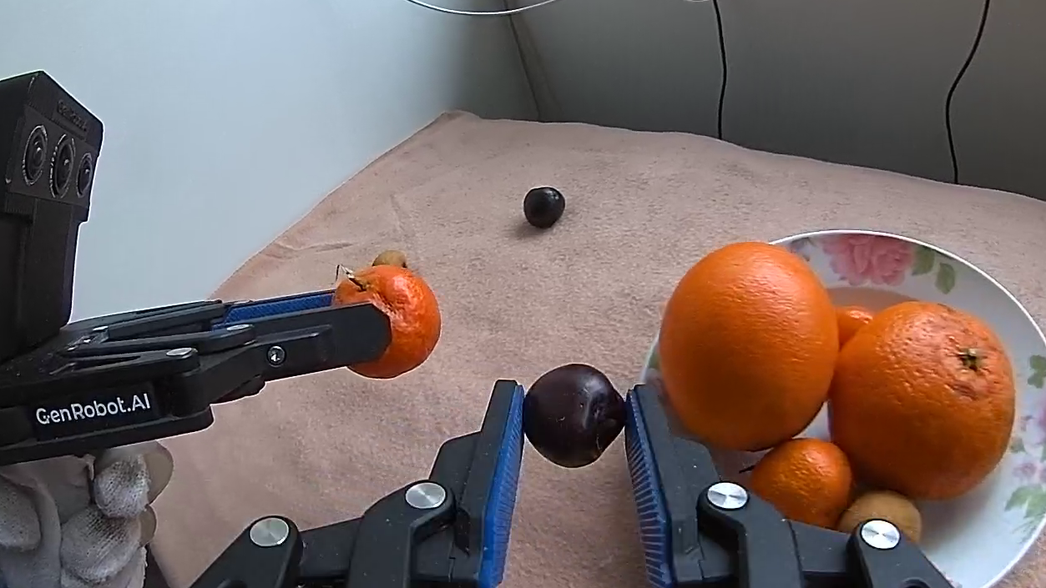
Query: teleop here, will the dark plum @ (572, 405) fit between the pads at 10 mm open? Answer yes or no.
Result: No
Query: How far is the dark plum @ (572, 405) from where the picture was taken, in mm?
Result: 112 mm
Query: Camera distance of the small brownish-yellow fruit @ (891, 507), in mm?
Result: 121 mm
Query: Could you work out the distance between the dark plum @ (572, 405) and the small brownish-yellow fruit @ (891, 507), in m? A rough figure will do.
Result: 0.11 m
